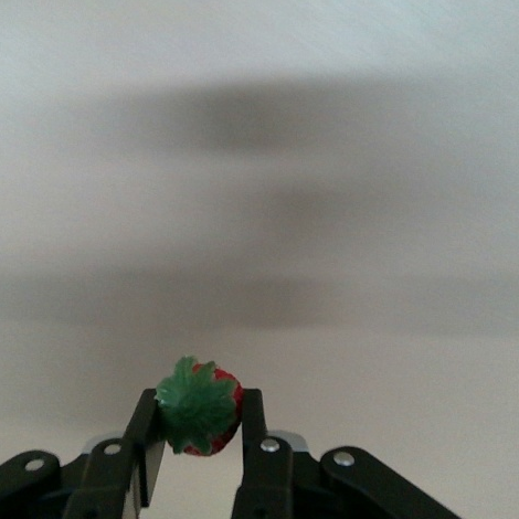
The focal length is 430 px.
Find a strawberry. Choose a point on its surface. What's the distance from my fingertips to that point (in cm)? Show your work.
Where the fingertips would meet: at (202, 411), depth ~ 16.4 cm
Strawberry: at (199, 400), depth ~ 13.9 cm
Forward = object depth - fingertip depth = 13.9 - 16.4 = -2.5 cm
Right of the fingertips ~ 0.1 cm
Down from the fingertips ~ -1.3 cm
Straight-line distance = sqrt(forward**2 + right**2 + down**2) = sqrt((-2.5)**2 + 0.1**2 + (-1.3)**2) = 2.8 cm
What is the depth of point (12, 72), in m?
0.230
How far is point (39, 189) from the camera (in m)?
0.257
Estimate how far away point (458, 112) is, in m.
0.194
